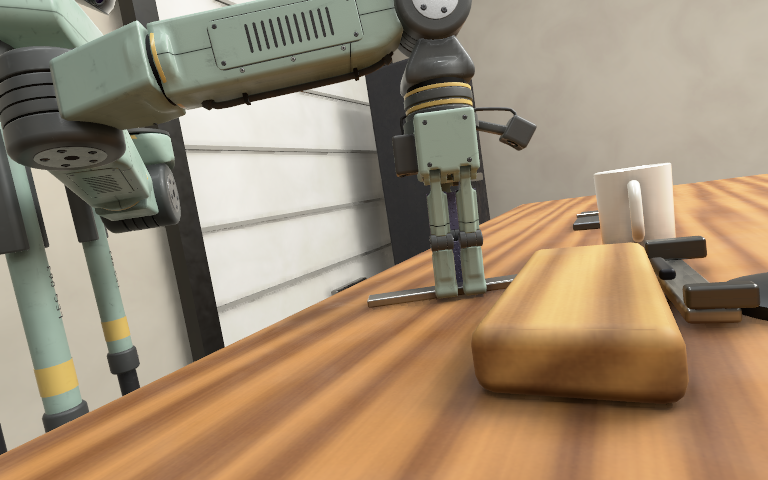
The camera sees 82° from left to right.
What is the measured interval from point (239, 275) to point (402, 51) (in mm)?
1777

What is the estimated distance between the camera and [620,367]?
7.18 inches

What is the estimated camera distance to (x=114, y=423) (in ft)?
0.82

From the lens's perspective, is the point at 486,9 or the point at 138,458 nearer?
the point at 138,458

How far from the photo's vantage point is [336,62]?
38.7cm

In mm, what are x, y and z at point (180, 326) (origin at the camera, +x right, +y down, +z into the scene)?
(-841, 357, 1814)

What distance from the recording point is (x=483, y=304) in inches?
14.68

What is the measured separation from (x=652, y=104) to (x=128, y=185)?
3.32 m

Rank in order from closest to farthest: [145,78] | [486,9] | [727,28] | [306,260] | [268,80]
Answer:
[145,78] < [268,80] < [306,260] < [727,28] < [486,9]

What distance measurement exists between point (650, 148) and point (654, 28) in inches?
30.52

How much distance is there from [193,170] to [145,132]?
122.7cm

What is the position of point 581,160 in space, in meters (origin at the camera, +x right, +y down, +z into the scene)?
(1.447, -0.583, 3.217)

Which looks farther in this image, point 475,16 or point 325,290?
point 475,16

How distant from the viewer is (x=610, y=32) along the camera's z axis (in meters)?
3.01

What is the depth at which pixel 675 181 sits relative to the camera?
9.748 feet

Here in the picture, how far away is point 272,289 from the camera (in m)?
2.19

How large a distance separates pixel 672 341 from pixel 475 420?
0.09 metres

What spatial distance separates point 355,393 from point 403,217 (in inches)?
95.85

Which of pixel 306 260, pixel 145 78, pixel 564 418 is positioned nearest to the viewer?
pixel 564 418

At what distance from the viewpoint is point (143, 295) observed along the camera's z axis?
1688 millimetres

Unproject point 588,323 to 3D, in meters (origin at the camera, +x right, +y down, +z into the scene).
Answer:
(0.090, 0.037, 0.194)

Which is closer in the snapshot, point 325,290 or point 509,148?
point 325,290

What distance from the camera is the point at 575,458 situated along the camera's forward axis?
0.16 metres
